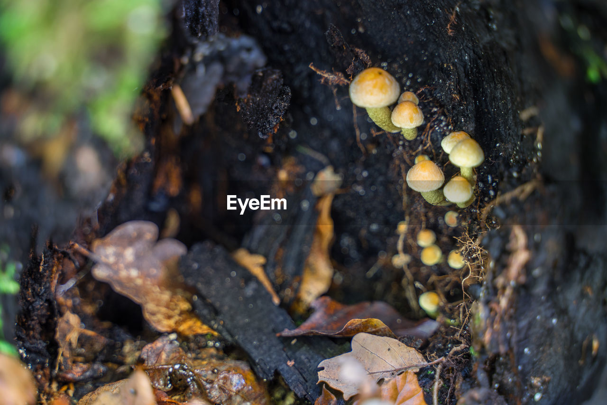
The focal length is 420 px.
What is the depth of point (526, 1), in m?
0.12
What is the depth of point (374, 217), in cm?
23.4
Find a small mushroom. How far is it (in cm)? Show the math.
Pixel: (375, 95)
Edge pixels: (364, 69), (392, 132)
Span in the image = √((392 − 364)² + (132 − 69)²) = 69 px
Physical span ≈ 2.8 cm
Depth = focal length × physical span ÷ span in the image = 420 × 2.8 ÷ 69 = 17.0 cm
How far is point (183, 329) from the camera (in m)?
0.20
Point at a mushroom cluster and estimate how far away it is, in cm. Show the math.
Pixel: (407, 123)
Edge pixels: (360, 72), (473, 199)
Span in the image = √((473 − 360)² + (199 − 72)²) = 170 px
Physical span ≈ 6.8 cm
Depth = focal length × physical span ÷ span in the image = 420 × 6.8 ÷ 170 = 16.8 cm
